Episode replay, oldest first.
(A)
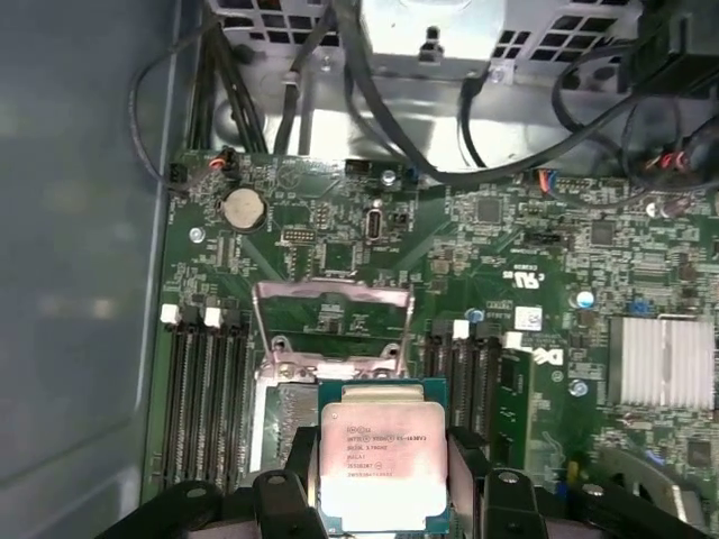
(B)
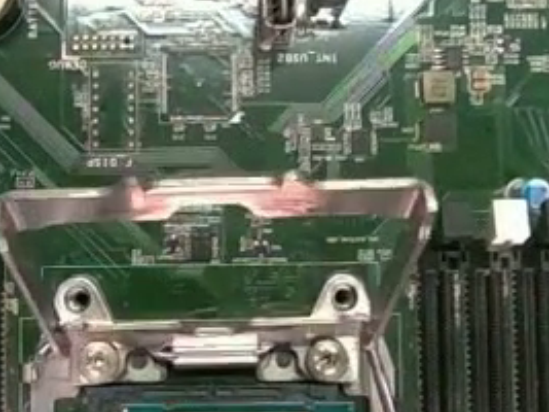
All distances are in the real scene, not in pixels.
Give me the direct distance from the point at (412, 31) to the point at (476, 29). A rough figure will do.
14 millimetres.

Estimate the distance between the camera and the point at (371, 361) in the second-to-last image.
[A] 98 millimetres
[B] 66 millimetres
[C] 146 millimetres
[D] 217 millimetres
D

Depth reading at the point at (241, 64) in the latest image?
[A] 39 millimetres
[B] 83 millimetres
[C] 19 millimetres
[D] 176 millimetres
D

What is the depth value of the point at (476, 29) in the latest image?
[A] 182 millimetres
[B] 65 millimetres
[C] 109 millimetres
A

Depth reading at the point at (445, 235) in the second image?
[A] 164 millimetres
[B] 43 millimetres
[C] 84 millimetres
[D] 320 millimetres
A

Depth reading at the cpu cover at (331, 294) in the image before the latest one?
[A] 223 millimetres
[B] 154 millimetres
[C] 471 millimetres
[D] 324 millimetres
A

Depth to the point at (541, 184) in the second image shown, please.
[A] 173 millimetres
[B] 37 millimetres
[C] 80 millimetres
A

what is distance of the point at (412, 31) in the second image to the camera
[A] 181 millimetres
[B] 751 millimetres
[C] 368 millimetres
A

